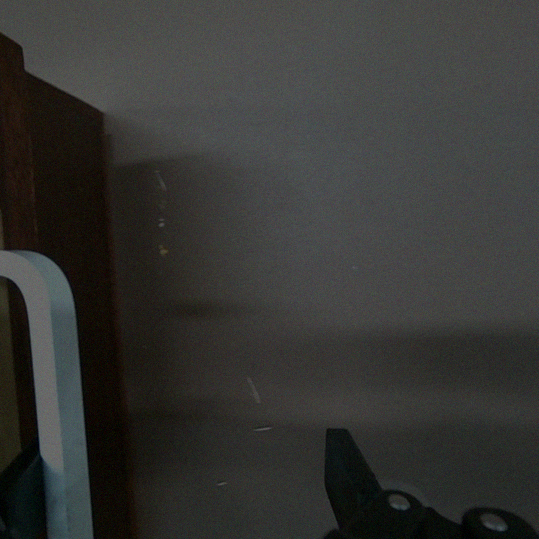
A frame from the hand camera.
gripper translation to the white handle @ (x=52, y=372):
left by 1.5 inches; up by 1.5 inches; back by 1.6 inches
